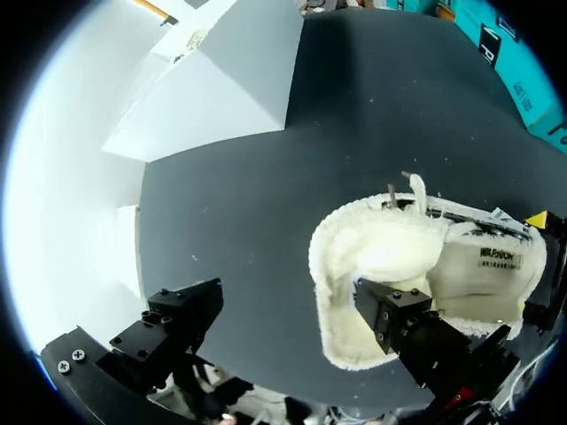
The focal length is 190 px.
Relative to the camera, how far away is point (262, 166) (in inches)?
8.19

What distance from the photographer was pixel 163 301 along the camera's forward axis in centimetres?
6.3

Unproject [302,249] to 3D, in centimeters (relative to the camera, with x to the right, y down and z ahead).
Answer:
(1.4, 3.1, 18.5)

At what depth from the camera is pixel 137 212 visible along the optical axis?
33.3 cm

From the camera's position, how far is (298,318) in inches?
7.21

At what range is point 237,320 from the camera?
0.695ft

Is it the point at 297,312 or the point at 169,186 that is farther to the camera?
the point at 169,186

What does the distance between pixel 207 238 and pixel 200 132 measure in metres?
0.143

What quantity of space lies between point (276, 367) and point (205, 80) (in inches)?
12.60

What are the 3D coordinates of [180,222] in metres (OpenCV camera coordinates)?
(-0.171, 0.008, 0.261)

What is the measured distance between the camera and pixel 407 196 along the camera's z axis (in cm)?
14.3

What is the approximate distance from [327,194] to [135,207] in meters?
0.440

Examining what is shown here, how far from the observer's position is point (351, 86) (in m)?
0.172

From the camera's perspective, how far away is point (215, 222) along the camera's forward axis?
230mm

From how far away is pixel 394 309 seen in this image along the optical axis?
62 mm

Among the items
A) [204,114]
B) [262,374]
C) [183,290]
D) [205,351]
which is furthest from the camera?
[205,351]

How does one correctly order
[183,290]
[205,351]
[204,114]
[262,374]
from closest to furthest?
[183,290], [204,114], [262,374], [205,351]

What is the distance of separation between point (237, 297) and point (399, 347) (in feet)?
0.653

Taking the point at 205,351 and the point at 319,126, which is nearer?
the point at 319,126

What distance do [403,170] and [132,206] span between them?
539mm

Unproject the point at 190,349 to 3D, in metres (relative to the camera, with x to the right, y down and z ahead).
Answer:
(-0.044, 0.059, 0.061)

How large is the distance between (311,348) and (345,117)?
0.259 meters

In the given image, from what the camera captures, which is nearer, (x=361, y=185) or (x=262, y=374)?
(x=361, y=185)
